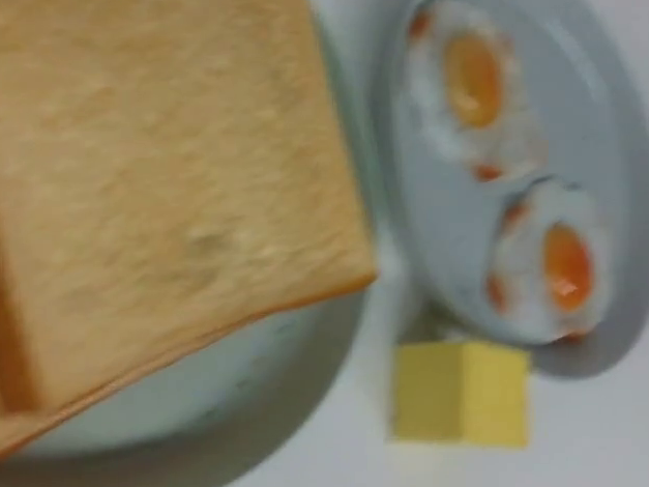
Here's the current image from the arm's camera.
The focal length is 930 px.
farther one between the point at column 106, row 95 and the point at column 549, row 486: the point at column 549, row 486
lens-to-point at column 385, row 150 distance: 0.334m
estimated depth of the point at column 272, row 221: 0.257m
